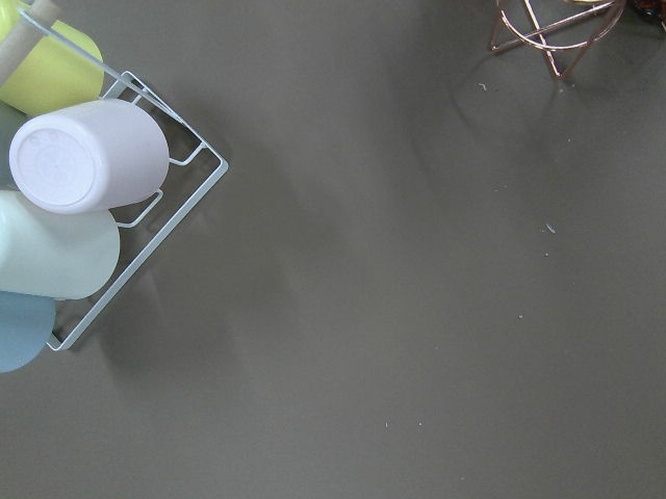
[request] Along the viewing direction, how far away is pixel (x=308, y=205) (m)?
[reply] 0.414 metres
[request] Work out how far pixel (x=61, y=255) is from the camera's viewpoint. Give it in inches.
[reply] 12.3 inches
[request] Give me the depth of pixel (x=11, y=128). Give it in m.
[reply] 0.328 metres
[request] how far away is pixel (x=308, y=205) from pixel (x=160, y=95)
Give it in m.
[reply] 0.174 metres
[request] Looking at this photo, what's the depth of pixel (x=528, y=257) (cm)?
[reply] 38.3 centimetres
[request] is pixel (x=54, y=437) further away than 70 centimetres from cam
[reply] nope
